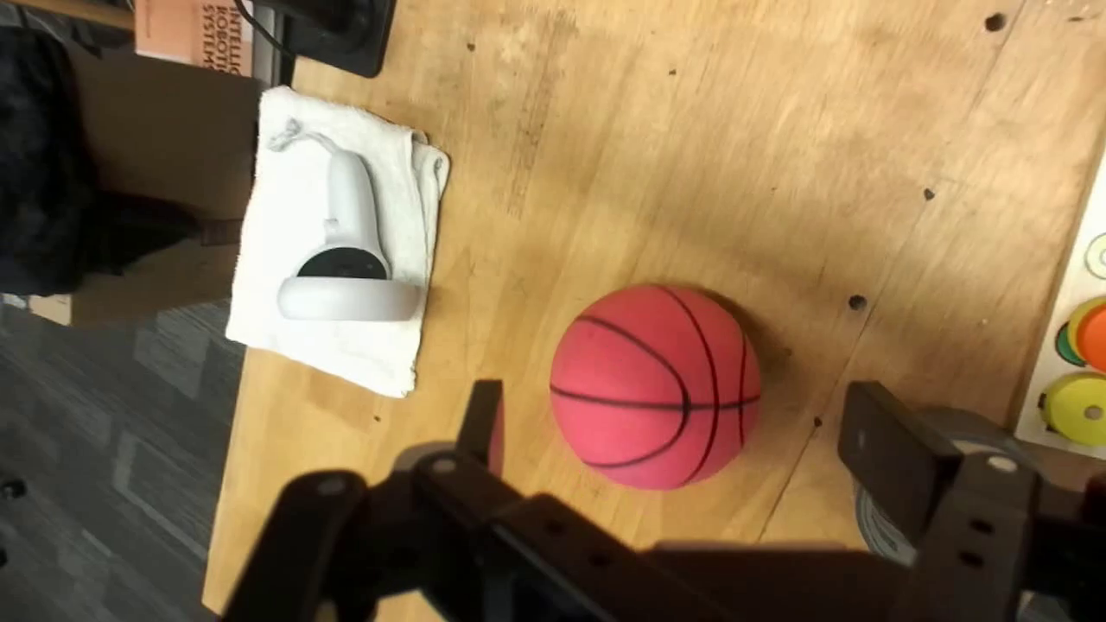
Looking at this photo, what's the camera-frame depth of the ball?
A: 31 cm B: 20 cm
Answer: A
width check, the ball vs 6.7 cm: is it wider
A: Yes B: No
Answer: A
